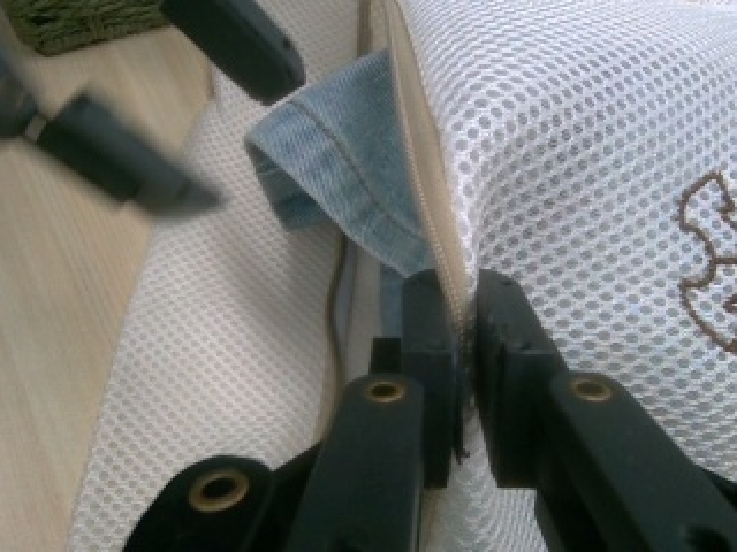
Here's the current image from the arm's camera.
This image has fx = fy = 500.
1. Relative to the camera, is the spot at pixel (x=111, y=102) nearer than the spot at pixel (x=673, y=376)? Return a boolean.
false
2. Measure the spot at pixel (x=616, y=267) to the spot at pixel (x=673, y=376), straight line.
approximately 3.0 cm
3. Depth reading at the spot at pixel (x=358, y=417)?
approximately 6.4 cm
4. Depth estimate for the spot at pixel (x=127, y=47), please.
approximately 25.6 cm
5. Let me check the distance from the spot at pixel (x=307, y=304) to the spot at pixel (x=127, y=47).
approximately 16.1 cm
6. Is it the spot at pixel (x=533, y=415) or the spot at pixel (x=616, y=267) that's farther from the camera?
the spot at pixel (x=616, y=267)
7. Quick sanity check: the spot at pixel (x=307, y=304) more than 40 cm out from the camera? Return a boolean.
false
